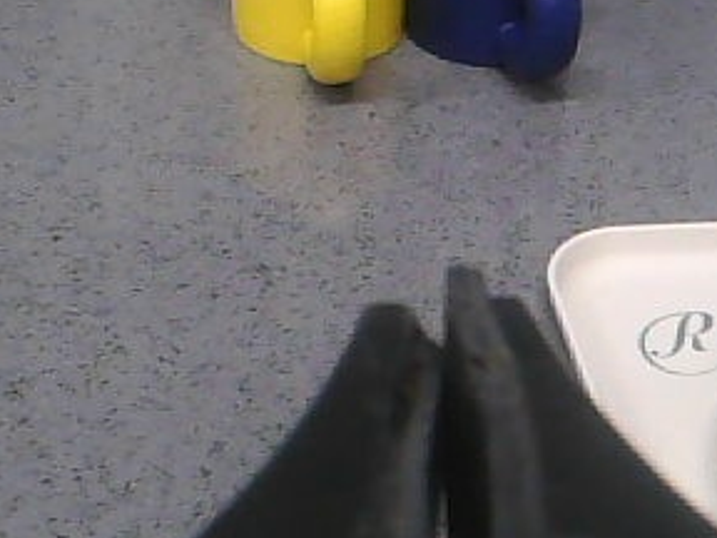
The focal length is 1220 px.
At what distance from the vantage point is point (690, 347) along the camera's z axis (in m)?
0.424

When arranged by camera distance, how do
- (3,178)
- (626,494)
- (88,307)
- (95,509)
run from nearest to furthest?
1. (626,494)
2. (95,509)
3. (88,307)
4. (3,178)

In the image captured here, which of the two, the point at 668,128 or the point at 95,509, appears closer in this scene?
the point at 95,509

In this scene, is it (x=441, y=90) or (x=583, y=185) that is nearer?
(x=583, y=185)

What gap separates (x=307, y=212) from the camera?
487 mm

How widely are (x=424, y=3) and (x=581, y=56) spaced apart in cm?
8.5

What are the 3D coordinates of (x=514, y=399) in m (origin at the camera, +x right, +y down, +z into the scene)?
(0.012, 0.010, 0.098)

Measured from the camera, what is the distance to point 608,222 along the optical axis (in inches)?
19.05

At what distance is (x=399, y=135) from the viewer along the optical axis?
0.536m

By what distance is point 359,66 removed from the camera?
0.553 m

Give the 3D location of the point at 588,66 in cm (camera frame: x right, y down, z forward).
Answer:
(11.4, -10.0, 59.4)

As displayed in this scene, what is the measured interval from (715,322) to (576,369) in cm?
6.0

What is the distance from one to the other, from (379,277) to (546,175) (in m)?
0.101

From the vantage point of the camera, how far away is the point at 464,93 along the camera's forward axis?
568mm

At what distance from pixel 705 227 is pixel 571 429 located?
390 millimetres

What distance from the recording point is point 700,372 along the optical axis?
0.414 meters

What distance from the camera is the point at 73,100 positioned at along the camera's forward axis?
1.827ft

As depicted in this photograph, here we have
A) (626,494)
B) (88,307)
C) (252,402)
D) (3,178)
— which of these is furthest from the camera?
(3,178)

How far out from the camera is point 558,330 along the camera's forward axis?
0.429 meters

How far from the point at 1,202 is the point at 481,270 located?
190 millimetres

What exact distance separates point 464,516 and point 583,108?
47.3 cm

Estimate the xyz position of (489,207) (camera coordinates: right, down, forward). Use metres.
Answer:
(0.053, -0.024, 0.492)

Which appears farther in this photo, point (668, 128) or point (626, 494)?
point (668, 128)
